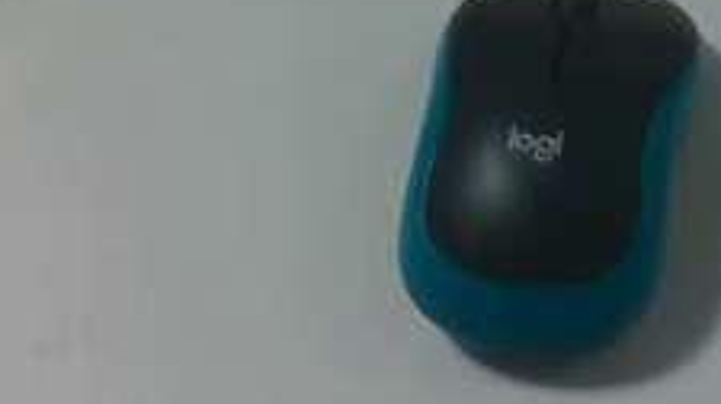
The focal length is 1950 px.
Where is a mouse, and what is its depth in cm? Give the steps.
Location: (565, 72)
Edges: (421, 139), (668, 191)
Apparent size = sqrt((668 - 421)^2 + (191 - 139)^2) = 252 px
Real size ≈ 5.1 cm
Distance from the camera = focal length * real size / apparent size = 1950 * 5.1 / 252 = 39.5 cm
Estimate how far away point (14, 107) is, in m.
0.444
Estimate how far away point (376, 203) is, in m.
0.428
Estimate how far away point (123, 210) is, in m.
0.427
